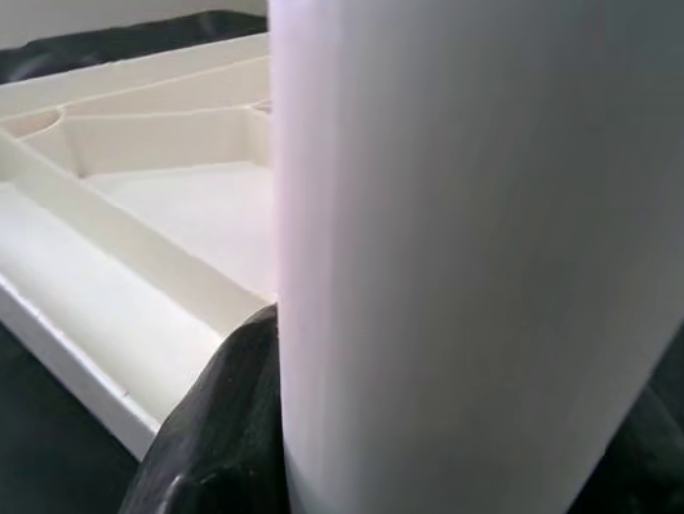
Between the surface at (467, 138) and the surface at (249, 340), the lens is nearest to the surface at (467, 138).
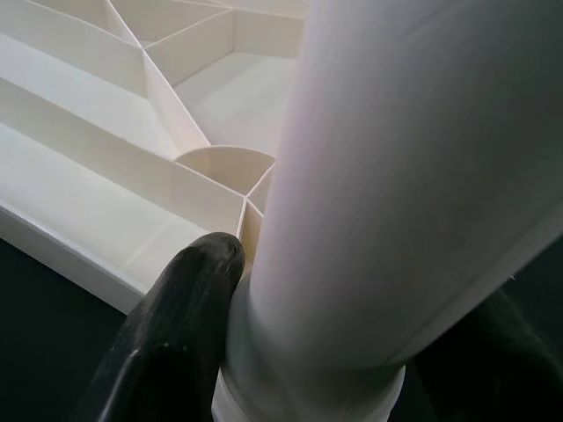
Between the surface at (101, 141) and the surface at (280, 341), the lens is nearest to the surface at (280, 341).
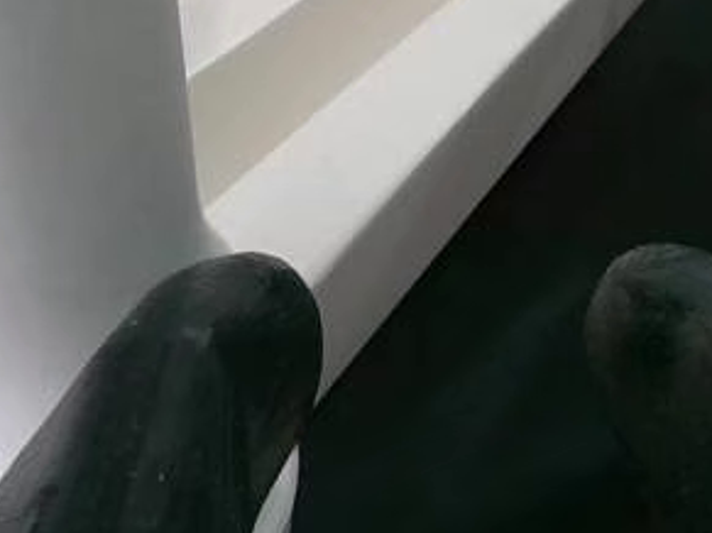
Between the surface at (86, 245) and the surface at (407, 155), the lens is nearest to the surface at (86, 245).
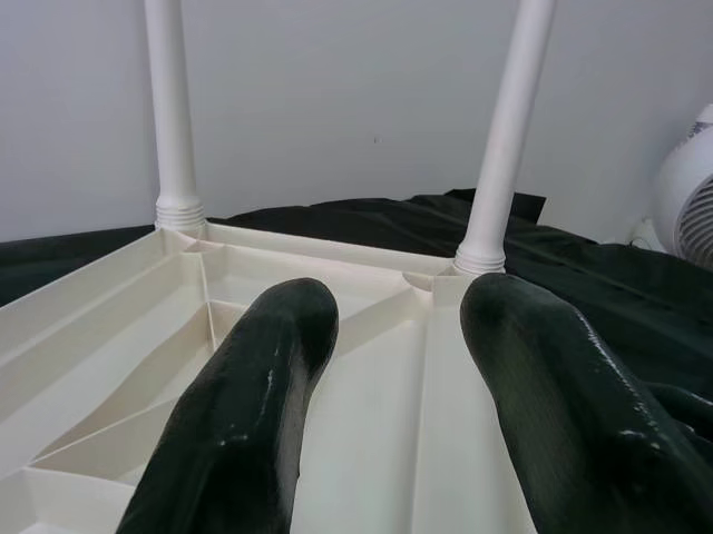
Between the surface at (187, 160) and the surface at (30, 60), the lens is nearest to the surface at (30, 60).
